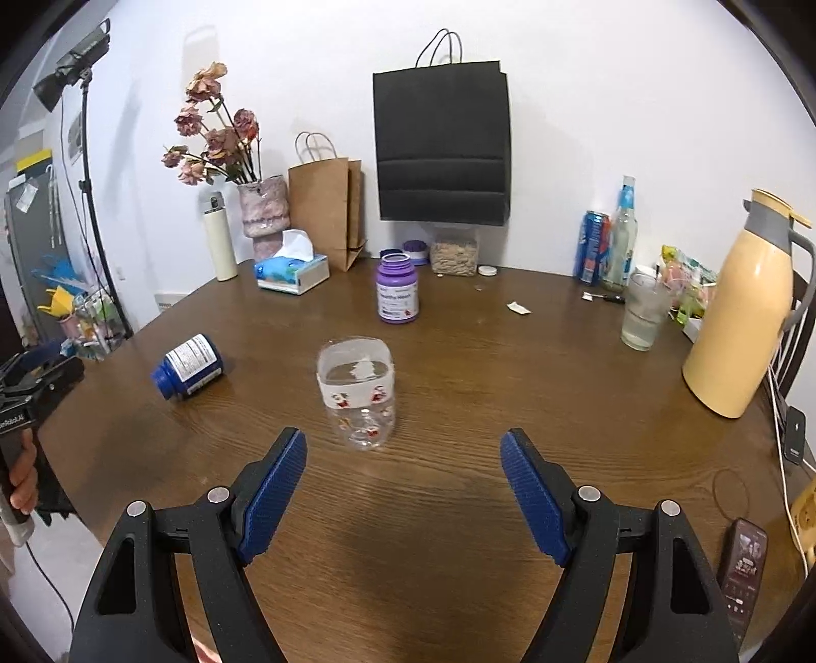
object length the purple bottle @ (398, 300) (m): 0.107
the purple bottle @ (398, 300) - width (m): 0.061
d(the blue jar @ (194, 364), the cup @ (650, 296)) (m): 0.647
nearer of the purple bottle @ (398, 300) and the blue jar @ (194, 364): blue jar
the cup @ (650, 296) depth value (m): 0.357
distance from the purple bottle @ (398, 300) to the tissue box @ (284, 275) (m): 0.269
